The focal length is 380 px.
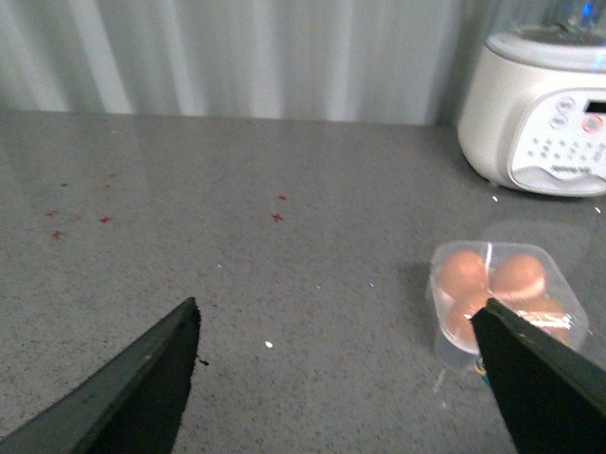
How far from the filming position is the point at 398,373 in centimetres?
29.4

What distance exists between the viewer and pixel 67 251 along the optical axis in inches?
16.18

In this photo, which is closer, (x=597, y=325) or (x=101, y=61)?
(x=597, y=325)

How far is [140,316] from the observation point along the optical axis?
1.108 ft

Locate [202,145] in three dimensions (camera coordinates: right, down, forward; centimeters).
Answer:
(-17.4, -15.2, 65.6)

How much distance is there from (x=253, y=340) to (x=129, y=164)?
40.4 centimetres

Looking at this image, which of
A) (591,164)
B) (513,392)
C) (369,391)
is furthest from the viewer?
(591,164)

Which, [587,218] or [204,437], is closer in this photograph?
[204,437]

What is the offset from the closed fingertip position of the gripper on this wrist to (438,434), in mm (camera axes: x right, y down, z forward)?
(84, 117, 154)

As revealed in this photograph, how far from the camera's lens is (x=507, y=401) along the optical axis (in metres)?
0.084

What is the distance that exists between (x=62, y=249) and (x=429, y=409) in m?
0.399

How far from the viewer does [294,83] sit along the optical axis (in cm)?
71.7

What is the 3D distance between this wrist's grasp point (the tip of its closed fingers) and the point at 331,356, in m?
0.220

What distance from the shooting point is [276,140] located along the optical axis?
2.227 ft

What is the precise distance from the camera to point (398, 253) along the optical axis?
1.368 feet

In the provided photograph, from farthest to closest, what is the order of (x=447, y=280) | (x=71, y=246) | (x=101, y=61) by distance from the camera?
(x=101, y=61) > (x=71, y=246) > (x=447, y=280)

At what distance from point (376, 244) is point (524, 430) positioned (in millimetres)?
354

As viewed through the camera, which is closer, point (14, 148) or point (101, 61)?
point (14, 148)

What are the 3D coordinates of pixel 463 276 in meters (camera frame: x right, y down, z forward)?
(0.132, 0.036, 0.307)

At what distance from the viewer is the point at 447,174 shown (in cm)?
57.7

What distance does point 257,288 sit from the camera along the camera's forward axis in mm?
370

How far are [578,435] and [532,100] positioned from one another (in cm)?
47.8

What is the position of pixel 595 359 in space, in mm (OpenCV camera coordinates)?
(242, 106, 310)

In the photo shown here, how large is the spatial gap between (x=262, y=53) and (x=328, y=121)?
17.7 cm

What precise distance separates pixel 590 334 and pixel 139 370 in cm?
39.2

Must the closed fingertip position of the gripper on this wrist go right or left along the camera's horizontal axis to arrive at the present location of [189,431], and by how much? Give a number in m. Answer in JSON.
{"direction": "left", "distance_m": 0.086}

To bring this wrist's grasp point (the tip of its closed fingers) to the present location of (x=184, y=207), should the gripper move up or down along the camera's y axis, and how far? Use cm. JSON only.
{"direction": "up", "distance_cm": 5.3}
